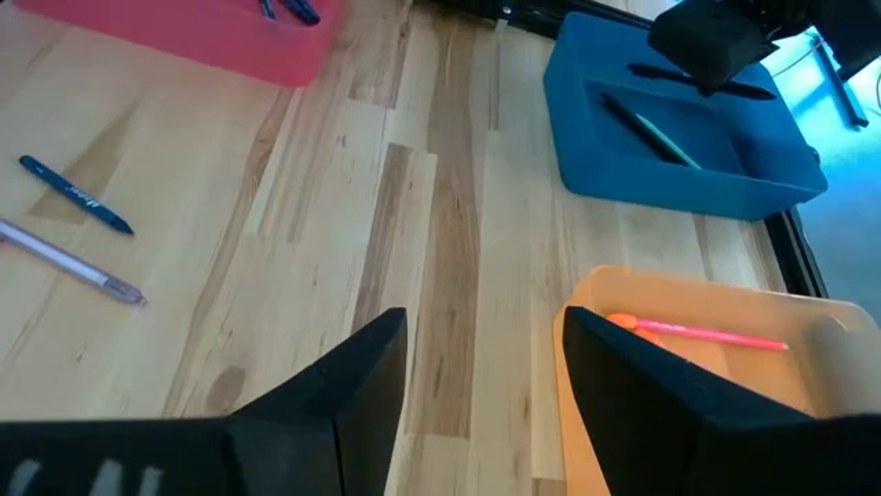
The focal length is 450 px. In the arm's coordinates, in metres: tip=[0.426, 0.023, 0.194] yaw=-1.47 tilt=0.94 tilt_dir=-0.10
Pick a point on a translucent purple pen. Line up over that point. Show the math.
Translucent purple pen: pixel (90, 274)
Where the gripper would land: (382, 444)
Gap right in the image ~ -0.186 m
Gap up in the image ~ 0.085 m
Image right, in the arm's axes = (cos(yaw), sin(yaw)) = (cos(-1.47), sin(-1.47)) = (0.101, -0.995)
Image up, in the arm's axes = (-sin(yaw), cos(yaw)) = (0.995, 0.101)
Move = gap right * image right + gap up * image up = -0.186 * (0.101, -0.995) + 0.085 * (0.995, 0.101) = (0.066, 0.194) m
Target = tip + move = (0.426, 0.023) + (0.066, 0.194) = (0.492, 0.217) m
Length of the move = sqrt(0.066**2 + 0.194**2) = 0.205 m
Lined up before moving (within 0.02 m)? 0.205 >= 0.02, so no
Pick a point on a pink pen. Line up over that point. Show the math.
Pink pen: pixel (733, 338)
Where the gripper would land: (382, 444)
Gap right in the image ~ 0.295 m
Gap up in the image ~ 0.096 m
Image right, in the arm's axes = (cos(yaw), sin(yaw)) = (cos(-1.47), sin(-1.47)) = (0.101, -0.995)
Image up, in the arm's axes = (-sin(yaw), cos(yaw)) = (0.995, 0.101)
Move = gap right * image right + gap up * image up = 0.295 * (0.101, -0.995) + 0.096 * (0.995, 0.101) = (0.125, -0.284) m
Target = tip + move = (0.426, 0.023) + (0.125, -0.284) = (0.551, -0.261) m
Length of the move = sqrt(0.125**2 + (-0.284)**2) = 0.310 m
Lined up before moving (within 0.02 m)? 0.310 >= 0.02, so no
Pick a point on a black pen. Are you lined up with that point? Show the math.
Black pen: pixel (41, 171)
Where the gripper would land: (382, 444)
Gap right in the image ~ -0.240 m
Gap up in the image ~ 0.155 m
Image right, in the arm's axes = (cos(yaw), sin(yaw)) = (cos(-1.47), sin(-1.47)) = (0.101, -0.995)
Image up, in the arm's axes = (-sin(yaw), cos(yaw)) = (0.995, 0.101)
Move = gap right * image right + gap up * image up = -0.240 * (0.101, -0.995) + 0.155 * (0.995, 0.101) = (0.130, 0.254) m
Target = tip + move = (0.426, 0.023) + (0.130, 0.254) = (0.556, 0.277) m
Length of the move = sqrt(0.130**2 + 0.254**2) = 0.285 m
Lined up (within 0.02 m)? 0.285 >= 0.02, so no
